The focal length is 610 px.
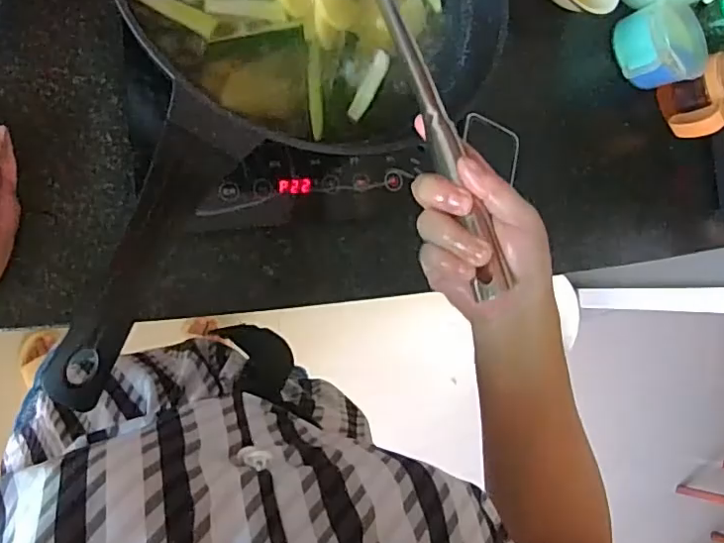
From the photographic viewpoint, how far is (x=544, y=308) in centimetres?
38.6

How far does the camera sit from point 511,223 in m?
0.373

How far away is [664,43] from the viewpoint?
69.9cm

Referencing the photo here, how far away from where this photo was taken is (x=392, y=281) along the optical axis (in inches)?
23.81

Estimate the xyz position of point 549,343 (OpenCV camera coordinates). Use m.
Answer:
(0.125, 0.048, 0.388)

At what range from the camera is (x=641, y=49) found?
0.742m

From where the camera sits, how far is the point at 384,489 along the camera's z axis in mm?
259

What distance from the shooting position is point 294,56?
0.464 meters

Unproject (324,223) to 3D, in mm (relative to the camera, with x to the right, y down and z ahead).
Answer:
(-36, -46, 587)

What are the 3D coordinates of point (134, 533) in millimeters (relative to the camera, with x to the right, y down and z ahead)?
(-80, 99, 199)

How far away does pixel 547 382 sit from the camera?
1.254ft

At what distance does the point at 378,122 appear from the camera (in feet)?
1.606
